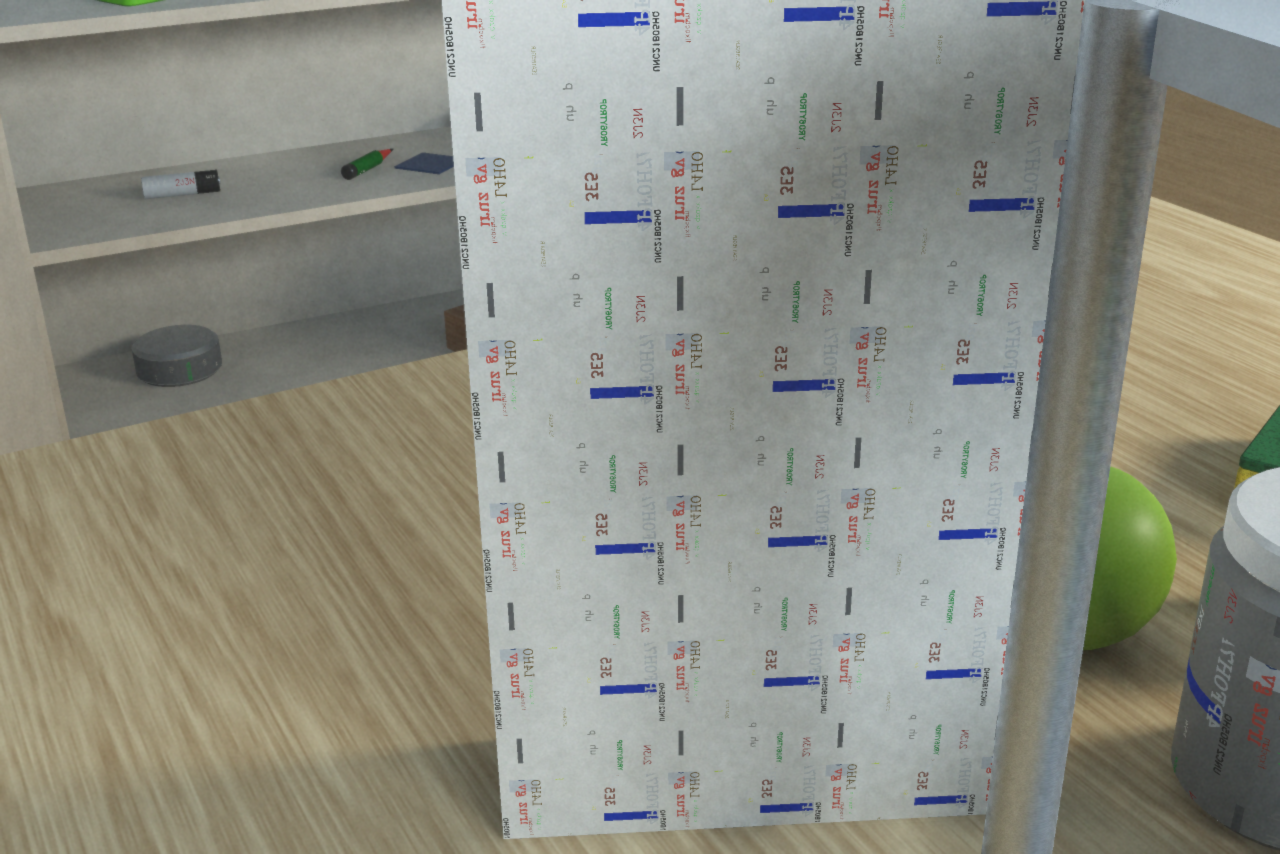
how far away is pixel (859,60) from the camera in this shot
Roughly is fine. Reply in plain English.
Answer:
Maybe 383 mm.
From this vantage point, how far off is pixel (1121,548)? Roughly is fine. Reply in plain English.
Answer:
About 548 mm from the camera.
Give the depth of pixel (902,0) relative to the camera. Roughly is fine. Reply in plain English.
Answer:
About 377 mm.
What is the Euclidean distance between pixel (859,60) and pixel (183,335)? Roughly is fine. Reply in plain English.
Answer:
Estimated: 1229 mm.
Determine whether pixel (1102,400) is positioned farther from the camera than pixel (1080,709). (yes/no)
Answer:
No
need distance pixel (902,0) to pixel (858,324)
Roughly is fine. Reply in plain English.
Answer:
Estimated: 90 mm.
